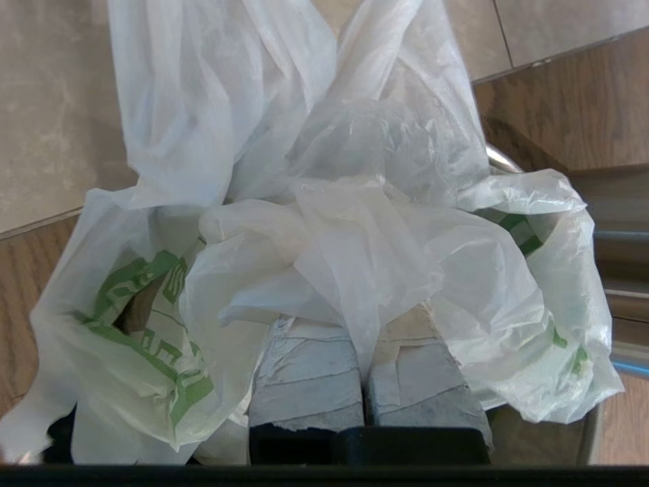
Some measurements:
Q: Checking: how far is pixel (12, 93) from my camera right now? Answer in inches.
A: 13.6 inches
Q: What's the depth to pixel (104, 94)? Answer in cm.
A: 36.9 centimeters
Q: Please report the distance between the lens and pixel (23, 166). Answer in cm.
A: 34.8 centimeters
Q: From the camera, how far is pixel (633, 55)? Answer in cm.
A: 58.8 centimeters
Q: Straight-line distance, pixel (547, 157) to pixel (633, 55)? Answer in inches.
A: 7.9 inches
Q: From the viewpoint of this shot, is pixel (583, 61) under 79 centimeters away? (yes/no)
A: yes
